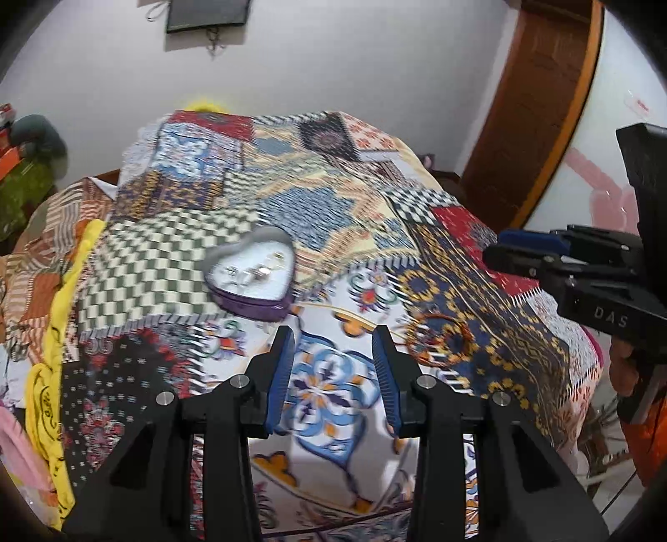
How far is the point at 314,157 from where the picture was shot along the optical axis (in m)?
0.488

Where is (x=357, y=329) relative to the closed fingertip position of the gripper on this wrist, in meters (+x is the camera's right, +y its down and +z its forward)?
(0.020, 0.016, 0.076)

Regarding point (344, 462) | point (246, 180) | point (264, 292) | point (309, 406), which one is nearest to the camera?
point (344, 462)

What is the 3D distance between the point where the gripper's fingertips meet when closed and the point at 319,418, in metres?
0.072

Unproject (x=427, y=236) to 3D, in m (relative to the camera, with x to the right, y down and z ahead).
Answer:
(0.130, -0.044, 0.338)

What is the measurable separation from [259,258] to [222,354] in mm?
106

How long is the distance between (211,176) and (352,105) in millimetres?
1272

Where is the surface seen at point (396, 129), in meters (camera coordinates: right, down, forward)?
(0.435, -0.977, 1.579)

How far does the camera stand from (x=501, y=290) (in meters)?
0.276

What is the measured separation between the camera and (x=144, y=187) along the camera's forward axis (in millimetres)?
336

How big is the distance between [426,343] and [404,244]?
129 mm

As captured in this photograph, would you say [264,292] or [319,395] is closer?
[319,395]

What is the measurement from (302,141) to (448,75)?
4.927ft

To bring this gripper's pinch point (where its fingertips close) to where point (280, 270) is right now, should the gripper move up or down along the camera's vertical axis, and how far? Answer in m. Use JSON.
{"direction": "up", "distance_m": 0.033}

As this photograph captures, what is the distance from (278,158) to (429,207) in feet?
1.209

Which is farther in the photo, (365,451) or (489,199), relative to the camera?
(489,199)

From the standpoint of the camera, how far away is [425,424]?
0.063 m

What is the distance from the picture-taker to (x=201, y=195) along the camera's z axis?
0.381 m

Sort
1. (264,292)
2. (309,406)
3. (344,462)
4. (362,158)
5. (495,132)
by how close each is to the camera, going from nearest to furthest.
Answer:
(344,462)
(309,406)
(264,292)
(362,158)
(495,132)

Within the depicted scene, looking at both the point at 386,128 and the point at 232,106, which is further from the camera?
the point at 386,128

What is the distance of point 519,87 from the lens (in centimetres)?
117.4

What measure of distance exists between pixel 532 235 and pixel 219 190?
462 mm

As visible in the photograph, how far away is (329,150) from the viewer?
66.4cm

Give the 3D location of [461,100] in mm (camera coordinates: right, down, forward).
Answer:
(993, -1312, 1507)

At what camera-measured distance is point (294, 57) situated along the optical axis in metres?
1.007

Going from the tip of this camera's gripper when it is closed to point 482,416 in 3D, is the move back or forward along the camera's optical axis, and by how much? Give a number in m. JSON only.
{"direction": "back", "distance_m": 0.068}

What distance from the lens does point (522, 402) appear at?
14.0 cm
